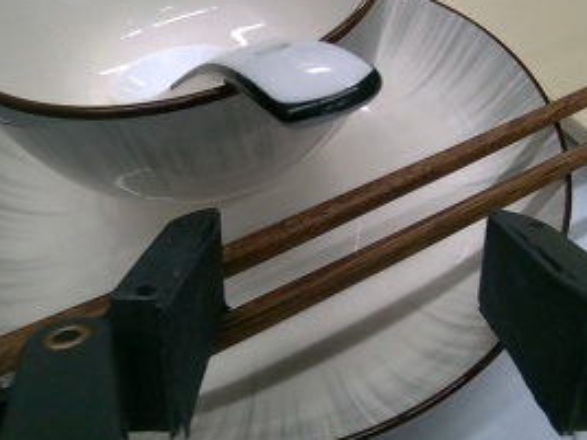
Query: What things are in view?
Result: A plate, a bowl, a spoon, a pair of wooden chopsticks and the dark gripper fingers are in view.
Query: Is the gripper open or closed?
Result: The gripper is open, with its two fingers apart.
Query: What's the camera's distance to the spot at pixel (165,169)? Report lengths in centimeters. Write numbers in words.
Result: Eleven centimetres
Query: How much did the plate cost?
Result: Can't tell from the photo.
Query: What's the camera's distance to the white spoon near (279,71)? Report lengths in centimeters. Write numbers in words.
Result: Seven centimetres
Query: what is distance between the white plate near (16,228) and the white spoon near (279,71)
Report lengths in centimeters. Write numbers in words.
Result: Twelve centimetres
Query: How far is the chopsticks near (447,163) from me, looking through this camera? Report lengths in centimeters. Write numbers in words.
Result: Eleven centimetres
